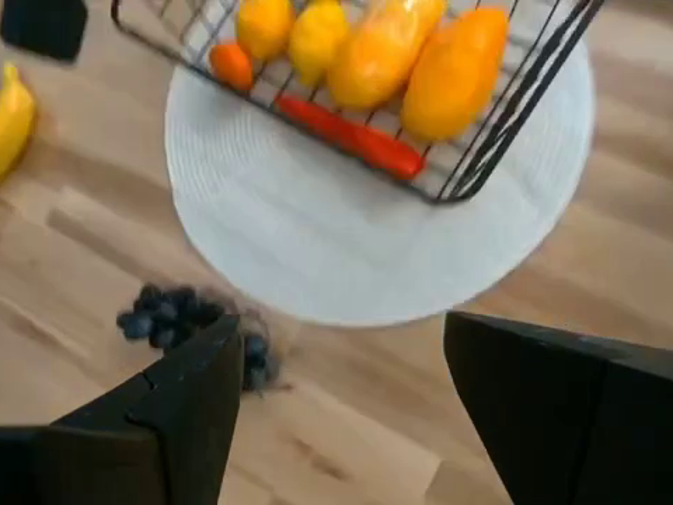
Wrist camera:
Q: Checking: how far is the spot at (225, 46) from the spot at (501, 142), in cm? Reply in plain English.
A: The spot at (501, 142) lies at a distance from the spot at (225, 46) of about 24.7 centimetres.
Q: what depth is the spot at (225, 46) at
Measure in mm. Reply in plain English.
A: Measured from the camera, the spot at (225, 46) is 390 millimetres away.
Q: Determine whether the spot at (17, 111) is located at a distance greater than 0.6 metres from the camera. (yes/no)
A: No
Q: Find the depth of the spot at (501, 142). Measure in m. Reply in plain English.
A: The spot at (501, 142) lies at roughly 0.370 metres from the camera.
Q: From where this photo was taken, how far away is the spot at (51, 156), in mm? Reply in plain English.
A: Relative to the camera, the spot at (51, 156) sits at a depth of 441 millimetres.
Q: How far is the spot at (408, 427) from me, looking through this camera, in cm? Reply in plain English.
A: The distance between the lens and the spot at (408, 427) is 34.2 centimetres.
